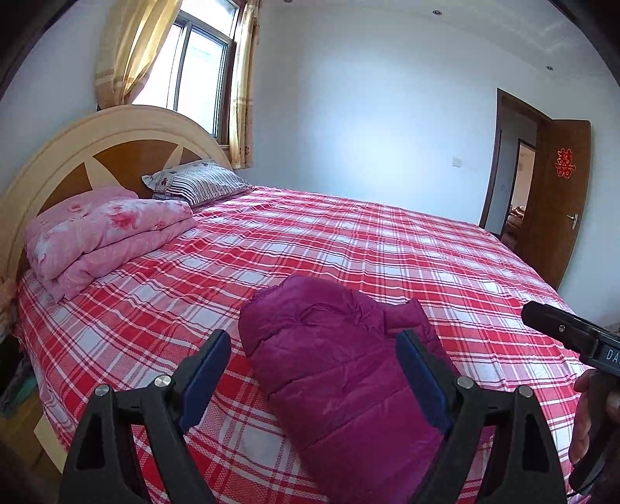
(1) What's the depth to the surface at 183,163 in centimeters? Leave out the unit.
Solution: 115.9
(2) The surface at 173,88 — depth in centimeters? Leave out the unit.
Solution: 96.4
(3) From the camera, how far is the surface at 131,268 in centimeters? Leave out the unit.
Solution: 45.9
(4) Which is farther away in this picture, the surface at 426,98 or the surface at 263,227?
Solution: surface at 426,98
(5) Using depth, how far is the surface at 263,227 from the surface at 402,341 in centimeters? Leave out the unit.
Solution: 73.9
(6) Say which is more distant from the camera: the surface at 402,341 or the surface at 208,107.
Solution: surface at 208,107
